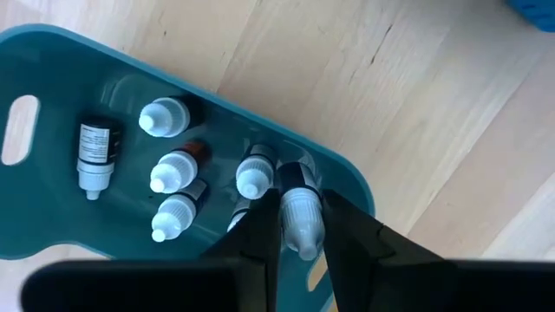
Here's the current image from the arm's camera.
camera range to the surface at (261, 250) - 2.5 inches.
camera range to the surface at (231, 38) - 5.8 inches.
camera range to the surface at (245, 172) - 4.8 inches.
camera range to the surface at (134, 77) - 6.0 inches.
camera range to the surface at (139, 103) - 6.1 inches.
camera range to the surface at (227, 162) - 6.4 inches.
